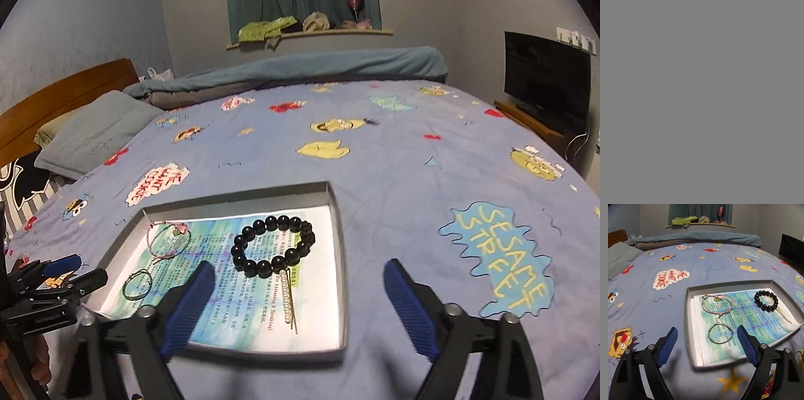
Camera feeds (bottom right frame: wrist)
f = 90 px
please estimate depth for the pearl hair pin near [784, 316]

About 7.4 in from the camera.

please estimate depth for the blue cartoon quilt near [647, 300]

About 9.7 in from the camera.

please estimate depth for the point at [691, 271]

About 14.8 in from the camera.

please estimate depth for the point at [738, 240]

About 36.1 in from the camera.

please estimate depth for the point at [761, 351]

About 2.5 in from the camera.

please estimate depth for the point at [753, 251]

About 29.5 in from the camera.

